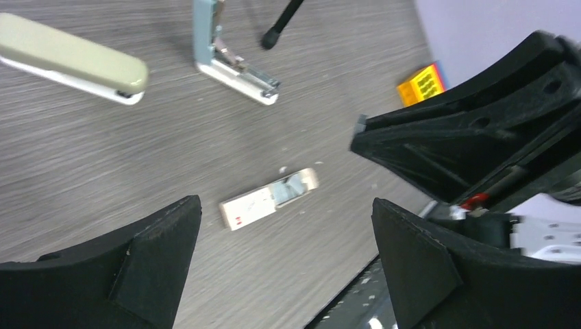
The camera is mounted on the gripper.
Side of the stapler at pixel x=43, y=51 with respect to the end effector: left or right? left
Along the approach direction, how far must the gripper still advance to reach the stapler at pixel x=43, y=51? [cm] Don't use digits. twelve centimetres
